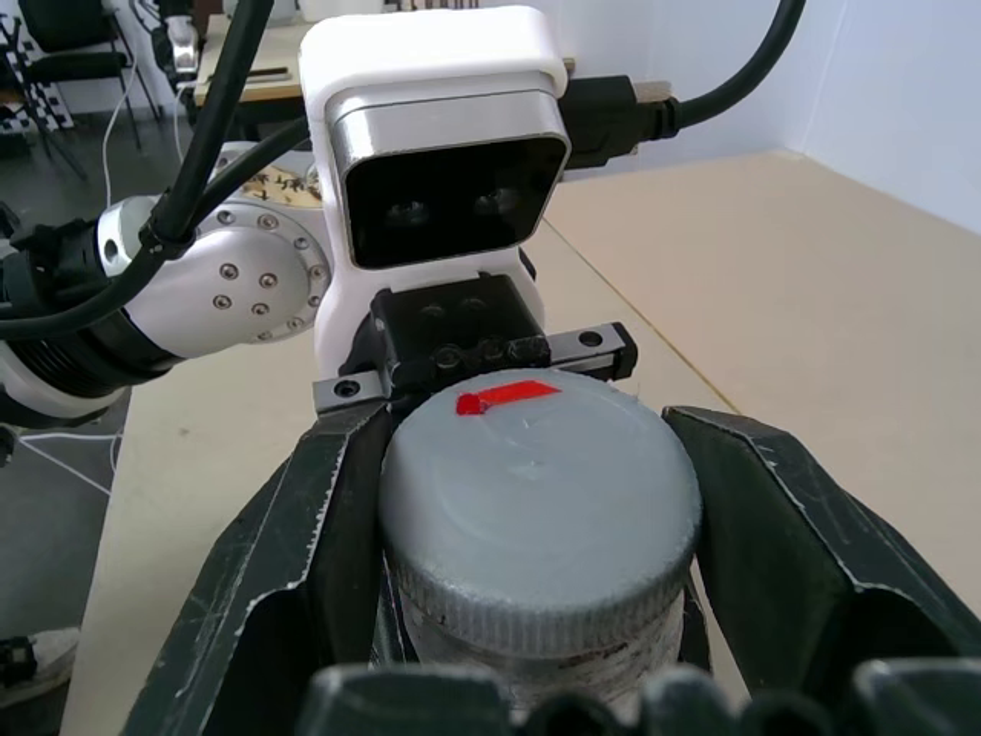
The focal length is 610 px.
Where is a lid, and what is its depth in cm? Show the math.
Location: (537, 514)
Opposite edges: (380, 512), (699, 512)
Apparent span = 699 - 380 = 319 px
Real span ≈ 4.5 cm
Depth = focal length × real span / apparent span = 610 × 4.5 / 319 = 8.6 cm
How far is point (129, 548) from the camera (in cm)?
32.2
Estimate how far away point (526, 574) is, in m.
0.08
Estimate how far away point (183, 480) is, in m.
0.36
